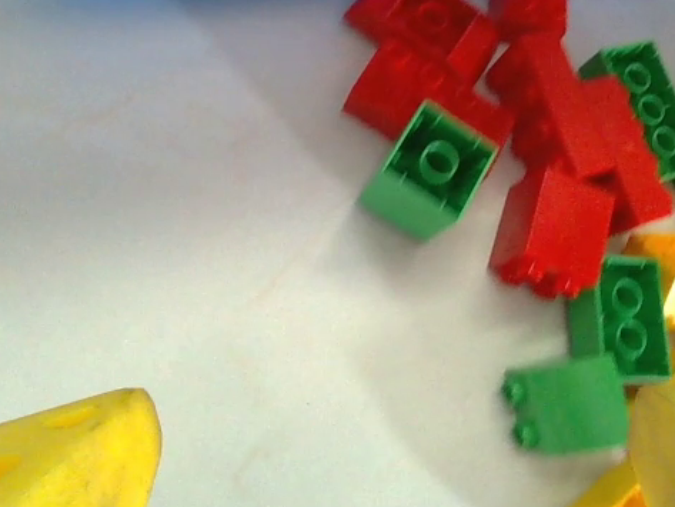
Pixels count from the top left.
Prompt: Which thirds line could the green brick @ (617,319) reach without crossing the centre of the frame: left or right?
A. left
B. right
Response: B.

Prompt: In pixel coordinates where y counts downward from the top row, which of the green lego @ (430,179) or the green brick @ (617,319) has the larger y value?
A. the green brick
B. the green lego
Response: A.

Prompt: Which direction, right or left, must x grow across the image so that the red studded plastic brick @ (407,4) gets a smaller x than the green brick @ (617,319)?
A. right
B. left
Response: A.

